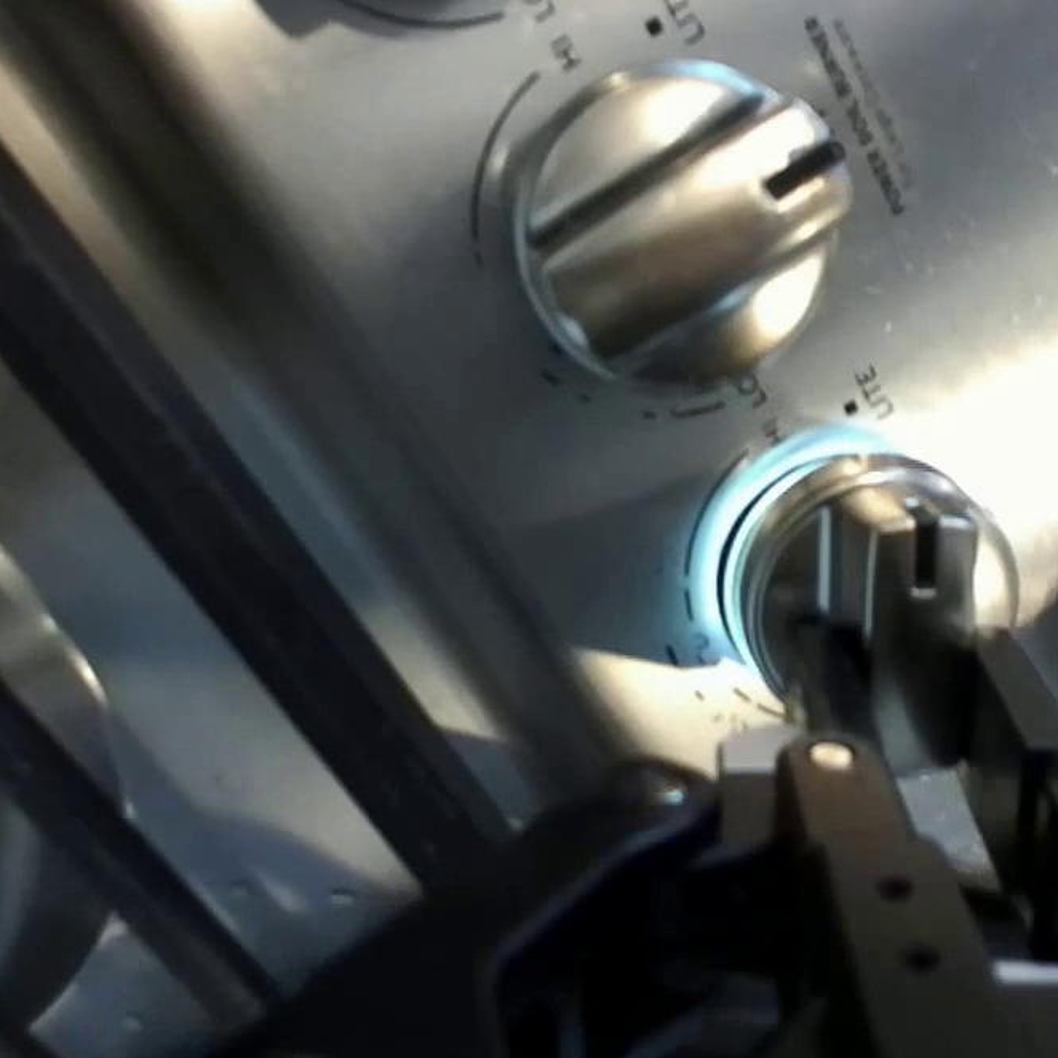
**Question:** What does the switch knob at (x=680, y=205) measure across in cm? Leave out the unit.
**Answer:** 4.1

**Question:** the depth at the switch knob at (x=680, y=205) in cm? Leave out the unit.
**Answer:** 13.6

